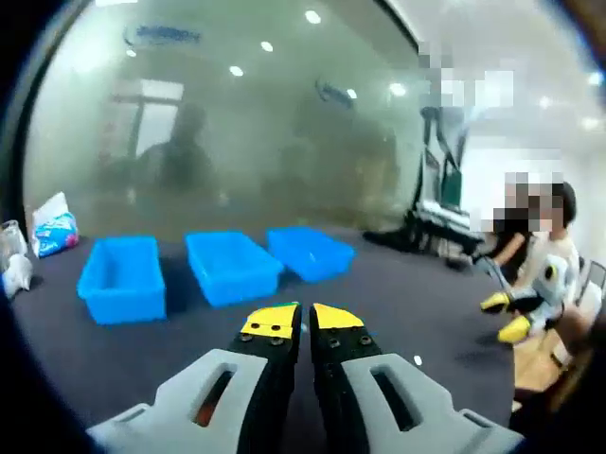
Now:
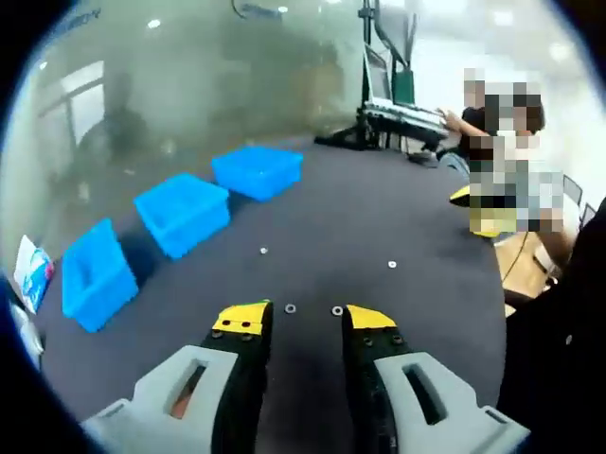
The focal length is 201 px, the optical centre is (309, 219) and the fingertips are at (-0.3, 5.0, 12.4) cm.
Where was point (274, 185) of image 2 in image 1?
[322, 270]
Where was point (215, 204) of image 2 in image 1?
[266, 273]
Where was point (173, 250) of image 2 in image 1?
[214, 298]
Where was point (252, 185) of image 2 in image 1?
[302, 264]
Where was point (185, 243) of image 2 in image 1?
[228, 297]
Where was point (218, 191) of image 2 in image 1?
[274, 262]
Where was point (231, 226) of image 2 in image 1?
[276, 297]
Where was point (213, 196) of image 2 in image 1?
[268, 265]
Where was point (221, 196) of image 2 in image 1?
[276, 268]
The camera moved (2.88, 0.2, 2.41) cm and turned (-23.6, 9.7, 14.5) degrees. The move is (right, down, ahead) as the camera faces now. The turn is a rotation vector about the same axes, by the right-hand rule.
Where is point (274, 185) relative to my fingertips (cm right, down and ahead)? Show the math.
In image 1: (322, 270)
Lens distortion: too large to triangulate
Estimated depth: about 35.0 cm
Right of the camera: about -6.3 cm
Down from the camera: about -6.0 cm
Offset = (right, down, depth) - fingertips = (-6.3, -6.0, 35.0) - (-0.3, 5.0, 12.4) = (-6.0, -11.0, 22.6) cm
Between the fingers? no
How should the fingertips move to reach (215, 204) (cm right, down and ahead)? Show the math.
In image 1: (266, 273)
Lens distortion: too large to triangulate
Estimated depth: about 25.2 cm
Right of the camera: about -12.8 cm
Down from the camera: about -2.0 cm
Offset = (right, down, depth) - fingertips = (-12.8, -2.0, 25.2) - (-0.3, 5.0, 12.4) = (-12.5, -7.0, 12.8) cm
Between the fingers? no
